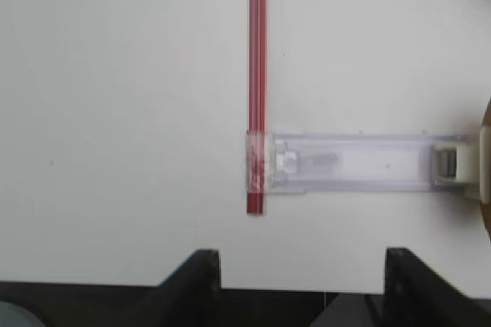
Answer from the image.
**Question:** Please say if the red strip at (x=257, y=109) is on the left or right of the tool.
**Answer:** left

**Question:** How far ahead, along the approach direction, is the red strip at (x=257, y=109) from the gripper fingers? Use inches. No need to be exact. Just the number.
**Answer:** 7

